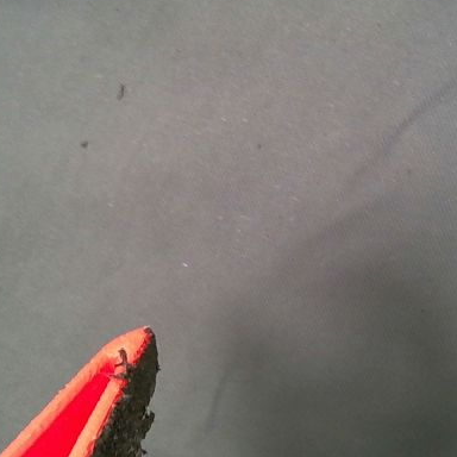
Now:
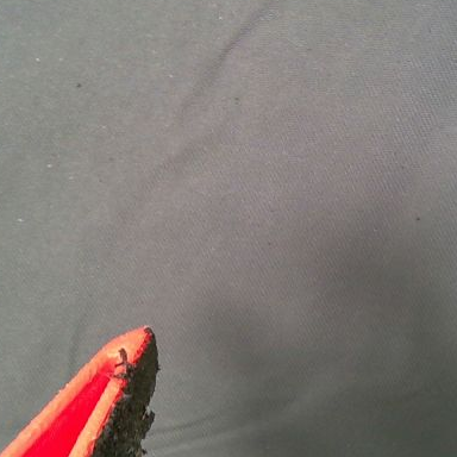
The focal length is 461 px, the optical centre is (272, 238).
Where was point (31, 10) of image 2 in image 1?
[223, 73]
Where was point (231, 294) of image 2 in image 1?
[380, 355]
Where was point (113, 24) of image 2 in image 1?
[299, 92]
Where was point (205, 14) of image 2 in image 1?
[388, 90]
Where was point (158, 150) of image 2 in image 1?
[328, 213]
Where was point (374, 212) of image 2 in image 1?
out of view
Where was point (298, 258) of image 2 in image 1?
[449, 328]
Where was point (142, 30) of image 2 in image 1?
[326, 100]
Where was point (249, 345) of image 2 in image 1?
[391, 406]
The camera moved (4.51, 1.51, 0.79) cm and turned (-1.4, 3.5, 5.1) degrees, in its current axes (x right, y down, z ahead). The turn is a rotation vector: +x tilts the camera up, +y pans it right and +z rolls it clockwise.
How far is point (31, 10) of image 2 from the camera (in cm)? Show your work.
Same point in image 1: (223, 73)
Lens distortion: small
Without the rotation = (223, 73) rotated by (1.4, -3.5, -5.1) degrees = (178, 65)
Shift in x = 178 - 31 = 147 px
Pixels from centre = 178 - 272 = -94 px
Depth = (focal length × move right - pixels from centre × move ahead) / shift = (461 × 4.51 - (-94) × 0.79) / 147 = (2079.11 - (-74.26)) / 147 = 2153.37 / 147 = 14.6 cm
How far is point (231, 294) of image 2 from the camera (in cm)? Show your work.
Same point in image 1: (380, 355)
Lens distortion: small
Without the rotation = (380, 355) rotated by (1.4, -3.5, -5.1) degrees = (359, 333)
Shift in x = 359 - 231 = 128 px
Pixels from centre = 359 - 272 = 87 px
Depth = (focal length × move right - pixels from centre × move ahead) / shift = (461 × 4.51 - 87 × 0.79) / 128 = (2079.11 - 68.73) / 128 = 2010.38 / 128 = 15.7 cm
